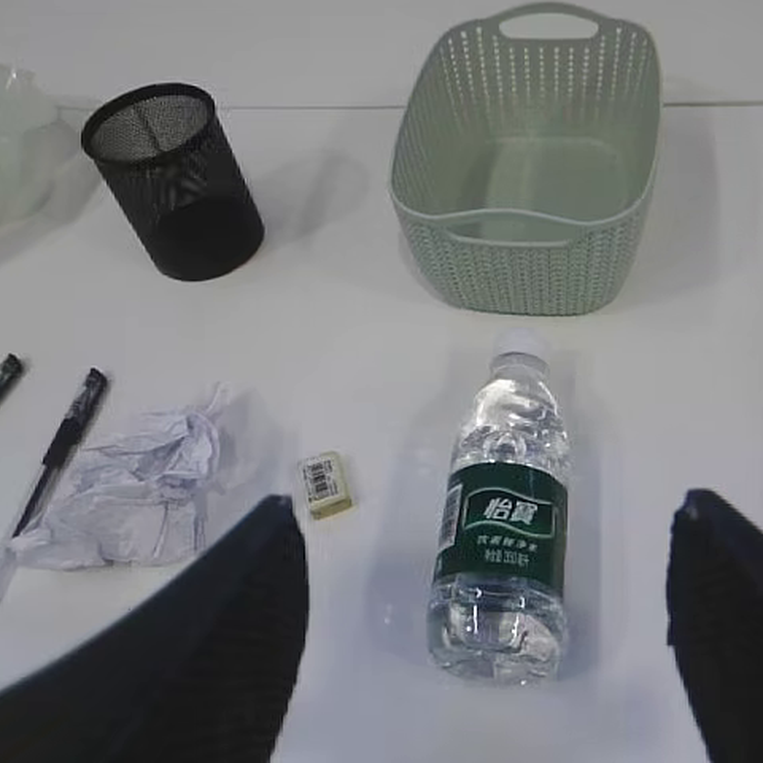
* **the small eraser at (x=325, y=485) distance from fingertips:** 12.3 in
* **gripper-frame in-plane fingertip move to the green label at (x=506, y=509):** 0.5 in to the right, then 5.3 in down
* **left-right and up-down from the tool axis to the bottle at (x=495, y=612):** 0.3 in to the right, then 6.3 in down
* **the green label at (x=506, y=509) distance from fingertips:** 9.2 in
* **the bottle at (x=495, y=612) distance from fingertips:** 8.7 in
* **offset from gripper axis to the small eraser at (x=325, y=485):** 3.1 in to the left, then 6.5 in down
